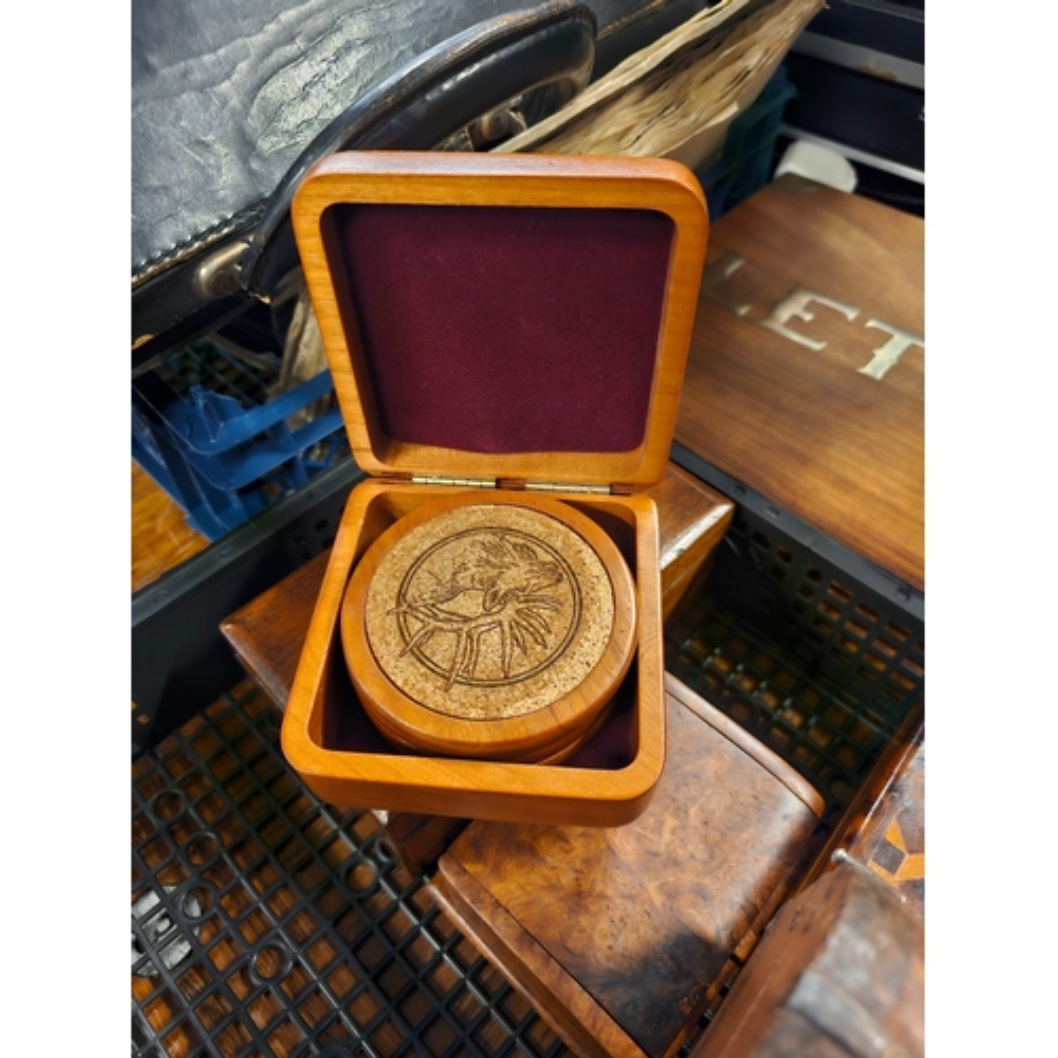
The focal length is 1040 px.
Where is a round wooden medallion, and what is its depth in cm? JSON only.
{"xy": [489, 627], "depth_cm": 34.7}
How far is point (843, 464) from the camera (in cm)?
50.5
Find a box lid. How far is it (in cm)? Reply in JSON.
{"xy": [504, 309], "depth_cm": 34.9}
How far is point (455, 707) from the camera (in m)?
0.329
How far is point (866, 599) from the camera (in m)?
0.460
